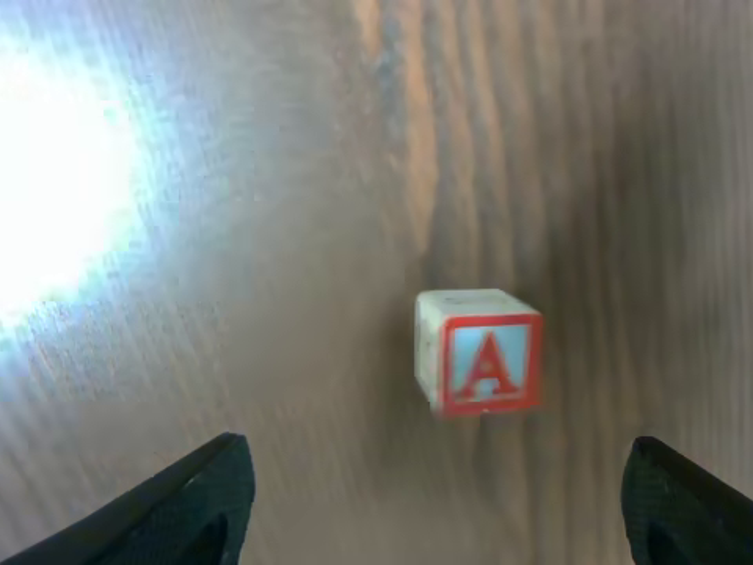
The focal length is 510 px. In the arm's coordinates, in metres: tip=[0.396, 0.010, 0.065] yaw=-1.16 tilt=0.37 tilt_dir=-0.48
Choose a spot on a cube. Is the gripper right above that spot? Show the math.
Cube: at (477, 324)
Spot straight below the gripper: (364, 335)
Offset right in the picture ≈ 0.027 m
Offset up in the picture ≈ 0.011 m
Picture right, in the arm's axes = (cos(yaw), sin(yaw)) = (cos(-1.16), sin(-1.16)) = (0.399, -0.917)
Picture up, in the arm's axes = (-sin(yaw), cos(yaw)) = (0.917, 0.399)
Move = offset right × picture right + offset up × picture up = 0.027 × (0.399, -0.917) + 0.011 × (0.917, 0.399) = (0.021, -0.020) m
Goal = tip + move = (0.396, 0.010) + (0.021, -0.020) = (0.417, -0.010) m
Distance to move = √(0.021² + (-0.020)²) = 0.029 m
Lined up (within 0.02 m)? 0.029 ≥ 0.02, so no
